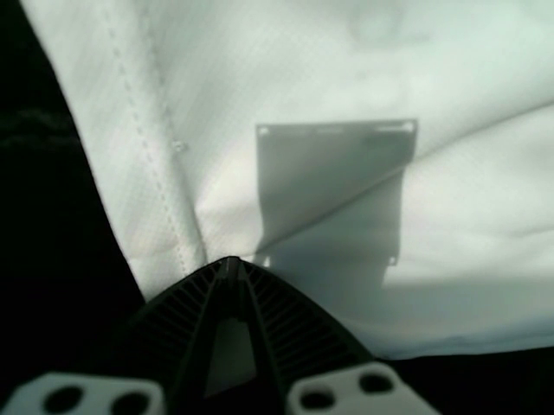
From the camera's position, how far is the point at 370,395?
0.289 ft

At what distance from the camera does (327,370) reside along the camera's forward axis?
0.100 meters

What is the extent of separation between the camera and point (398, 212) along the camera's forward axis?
0.516 feet

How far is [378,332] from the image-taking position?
0.175m

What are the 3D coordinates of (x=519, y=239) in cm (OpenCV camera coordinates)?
(10.2, 1.5, 16.0)

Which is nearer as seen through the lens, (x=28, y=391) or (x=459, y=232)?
(x=28, y=391)

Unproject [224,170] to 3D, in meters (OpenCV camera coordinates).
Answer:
(-0.016, -0.011, 0.145)

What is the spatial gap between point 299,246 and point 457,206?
6.4 cm

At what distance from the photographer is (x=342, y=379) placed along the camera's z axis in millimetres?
91

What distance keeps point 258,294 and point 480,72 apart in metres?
0.106

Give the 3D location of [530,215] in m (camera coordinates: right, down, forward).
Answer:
(0.103, 0.006, 0.155)

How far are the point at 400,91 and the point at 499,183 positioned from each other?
5.5 cm

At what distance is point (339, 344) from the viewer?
10.8 cm

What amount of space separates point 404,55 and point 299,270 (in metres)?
0.090

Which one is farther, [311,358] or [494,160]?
[494,160]

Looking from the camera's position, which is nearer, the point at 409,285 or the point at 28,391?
the point at 28,391

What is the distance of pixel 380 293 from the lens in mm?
170

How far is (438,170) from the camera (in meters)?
0.151

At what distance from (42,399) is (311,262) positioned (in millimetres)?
105

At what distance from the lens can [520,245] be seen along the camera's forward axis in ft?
0.529
